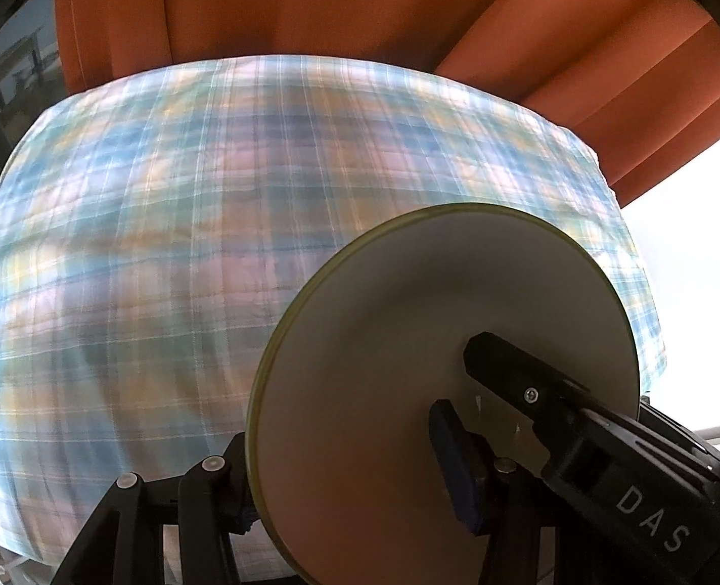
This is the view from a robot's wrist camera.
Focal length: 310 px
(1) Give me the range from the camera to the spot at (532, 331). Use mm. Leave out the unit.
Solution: 104
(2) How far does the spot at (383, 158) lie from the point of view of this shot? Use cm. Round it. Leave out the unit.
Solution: 32
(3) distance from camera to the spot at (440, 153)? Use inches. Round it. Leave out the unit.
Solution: 14
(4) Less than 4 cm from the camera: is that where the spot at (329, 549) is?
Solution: no
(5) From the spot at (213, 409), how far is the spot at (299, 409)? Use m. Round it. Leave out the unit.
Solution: 0.14
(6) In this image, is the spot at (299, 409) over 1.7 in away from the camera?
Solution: yes
